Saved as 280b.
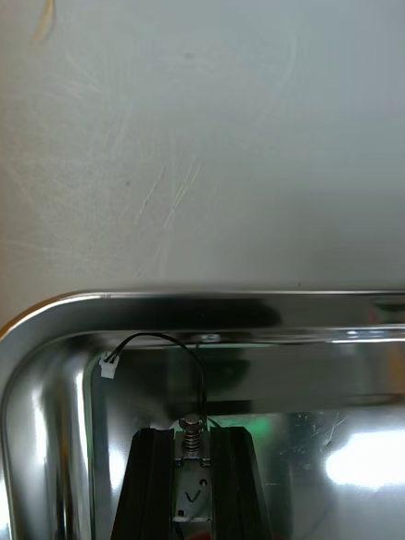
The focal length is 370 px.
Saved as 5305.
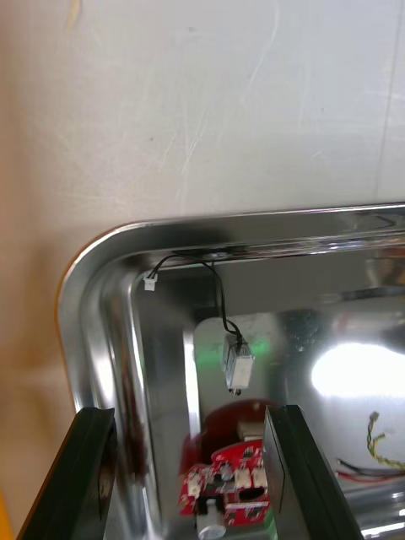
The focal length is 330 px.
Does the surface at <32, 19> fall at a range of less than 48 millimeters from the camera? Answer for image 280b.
No
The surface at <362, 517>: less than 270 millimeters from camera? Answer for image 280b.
Yes
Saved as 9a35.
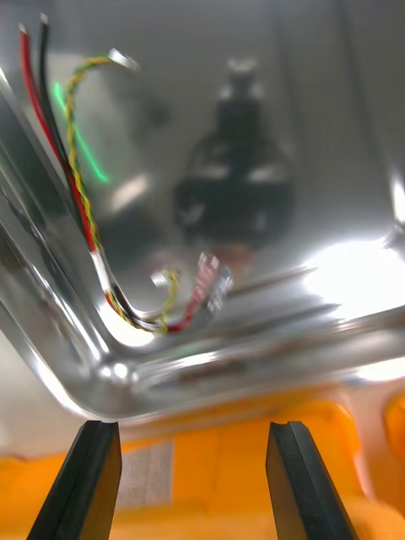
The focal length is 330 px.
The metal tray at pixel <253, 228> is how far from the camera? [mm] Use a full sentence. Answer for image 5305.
The distance between the camera and the metal tray at pixel <253, 228> comes out to 127 millimeters.
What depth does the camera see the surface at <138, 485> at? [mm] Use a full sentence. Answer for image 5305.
The depth of the surface at <138, 485> is 189 millimeters.
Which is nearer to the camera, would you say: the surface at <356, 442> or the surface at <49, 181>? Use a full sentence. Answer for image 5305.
Looking at the surface at <356, 442> and the surface at <49, 181>, the camera sits closer to the surface at <49, 181>.
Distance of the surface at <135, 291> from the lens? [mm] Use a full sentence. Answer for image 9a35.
The distance between the camera and the surface at <135, 291> comes out to 188 millimeters.
